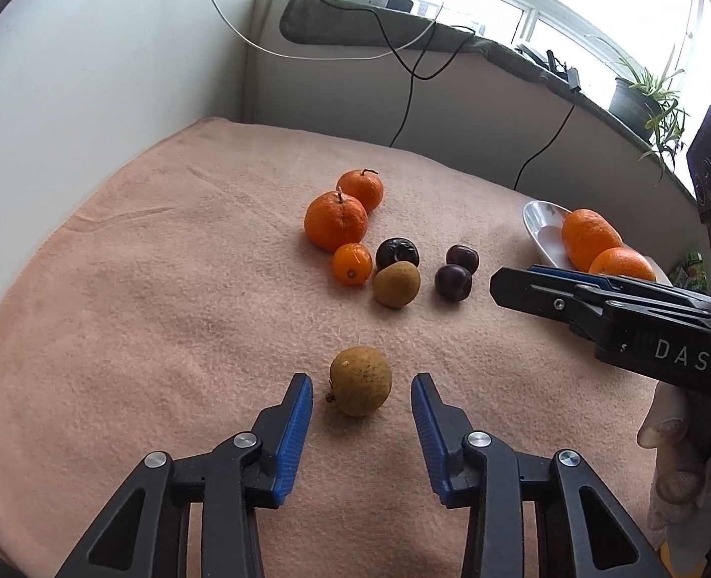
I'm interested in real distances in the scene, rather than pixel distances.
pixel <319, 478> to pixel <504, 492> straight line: 0.08 metres
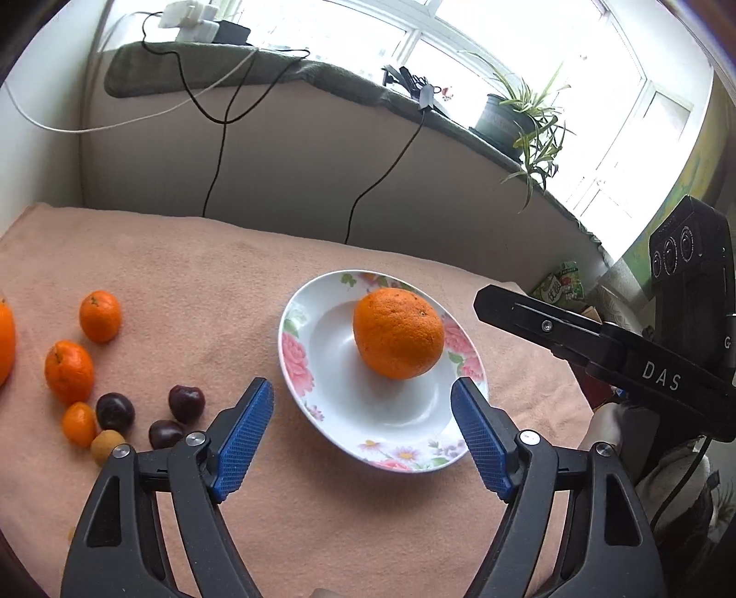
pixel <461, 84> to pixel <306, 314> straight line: 1.32 metres
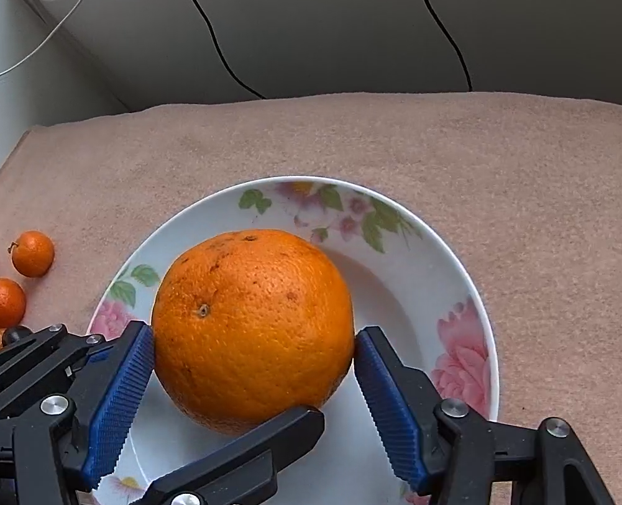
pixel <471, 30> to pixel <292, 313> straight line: 0.30 metres
